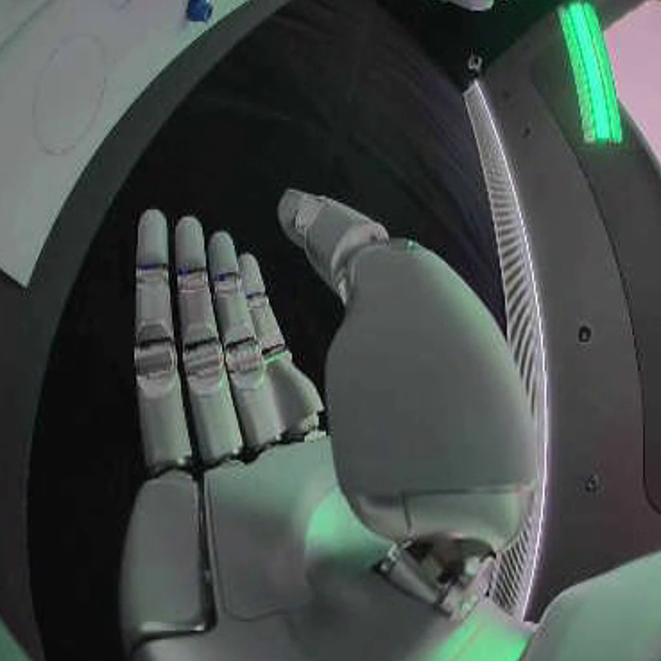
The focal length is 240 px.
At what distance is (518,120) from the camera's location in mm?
1418

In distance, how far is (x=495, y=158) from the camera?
1607mm

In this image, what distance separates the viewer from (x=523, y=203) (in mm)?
1452

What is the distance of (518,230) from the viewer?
1.480m

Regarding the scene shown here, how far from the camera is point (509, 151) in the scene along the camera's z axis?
1.543m
